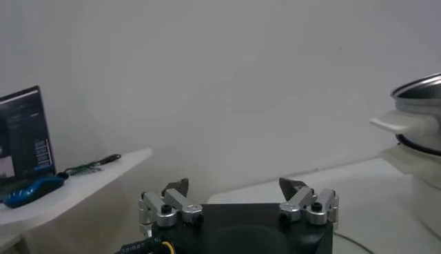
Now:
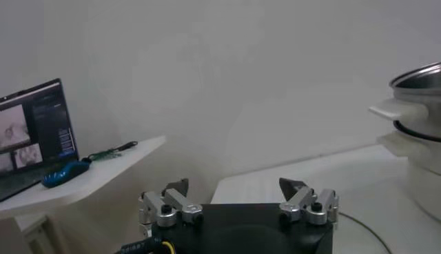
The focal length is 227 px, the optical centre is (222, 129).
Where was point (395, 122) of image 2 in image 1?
[399, 136]
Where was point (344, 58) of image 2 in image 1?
[339, 68]
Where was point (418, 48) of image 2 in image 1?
[413, 60]
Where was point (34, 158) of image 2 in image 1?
[5, 172]
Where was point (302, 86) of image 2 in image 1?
[296, 97]
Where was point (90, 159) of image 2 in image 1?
[67, 174]
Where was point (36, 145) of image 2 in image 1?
[9, 158]
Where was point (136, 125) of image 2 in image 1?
[121, 137]
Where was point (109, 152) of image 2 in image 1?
[89, 165]
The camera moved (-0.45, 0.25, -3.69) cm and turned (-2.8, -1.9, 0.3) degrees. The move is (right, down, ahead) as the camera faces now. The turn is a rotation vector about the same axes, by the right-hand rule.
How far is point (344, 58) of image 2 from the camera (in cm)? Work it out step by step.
Match in image 1: (339, 68)
Lens distortion: small
With the camera's turn undone = (339, 68) rotated by (2.8, 1.9, -0.3) degrees = (350, 54)
Shift in x = 350 - 344 = 6 px, too small to triangulate
Depth: about 63.4 cm
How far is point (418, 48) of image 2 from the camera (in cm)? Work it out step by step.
Match in image 1: (413, 60)
Lens distortion: small
With the camera's turn undone = (413, 60) rotated by (2.8, 1.9, -0.3) degrees = (429, 44)
Shift in x = 429 - 418 = 11 px
Pixels from centre = 429 - 222 = 207 px
Depth = (focal length * move right - pixels from centre * move ahead) / shift = (227 * (-0.45) - 207 * (-3.69)) / 11 = (-102.15 - (-763.83)) / 11 = 661.68 / 11 = 60.2 cm
